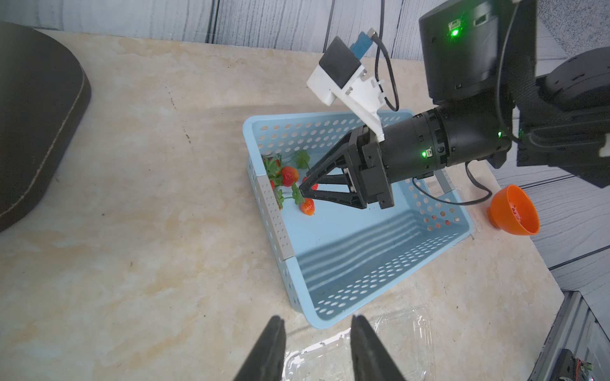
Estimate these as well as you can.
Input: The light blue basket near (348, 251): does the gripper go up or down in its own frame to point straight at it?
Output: down
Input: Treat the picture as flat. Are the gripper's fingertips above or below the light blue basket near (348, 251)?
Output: below
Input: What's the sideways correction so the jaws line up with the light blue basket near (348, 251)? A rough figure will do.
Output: right: 56 mm
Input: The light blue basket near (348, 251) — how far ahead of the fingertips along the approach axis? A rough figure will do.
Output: 179 mm
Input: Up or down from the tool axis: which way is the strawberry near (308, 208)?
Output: down
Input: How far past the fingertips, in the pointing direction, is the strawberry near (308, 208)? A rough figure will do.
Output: 185 mm
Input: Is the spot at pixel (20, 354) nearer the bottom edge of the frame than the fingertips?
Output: yes
